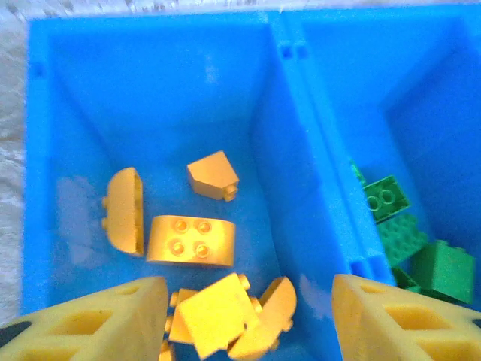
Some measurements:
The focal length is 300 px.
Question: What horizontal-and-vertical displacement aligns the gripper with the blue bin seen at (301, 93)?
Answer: Right by 31 millimeters; up by 43 millimeters.

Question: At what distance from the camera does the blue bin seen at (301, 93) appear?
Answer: ~174 millimeters.

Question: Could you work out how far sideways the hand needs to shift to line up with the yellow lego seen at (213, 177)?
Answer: Left by 27 millimeters.

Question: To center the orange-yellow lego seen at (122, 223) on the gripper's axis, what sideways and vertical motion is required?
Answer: Left by 88 millimeters; down by 45 millimeters.

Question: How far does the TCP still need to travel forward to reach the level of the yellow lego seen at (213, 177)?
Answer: ~140 millimeters.

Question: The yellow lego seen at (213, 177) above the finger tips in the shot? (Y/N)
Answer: Y.

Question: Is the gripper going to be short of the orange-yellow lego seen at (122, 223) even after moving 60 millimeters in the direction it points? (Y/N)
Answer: Y.

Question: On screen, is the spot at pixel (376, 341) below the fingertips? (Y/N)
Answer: Y.

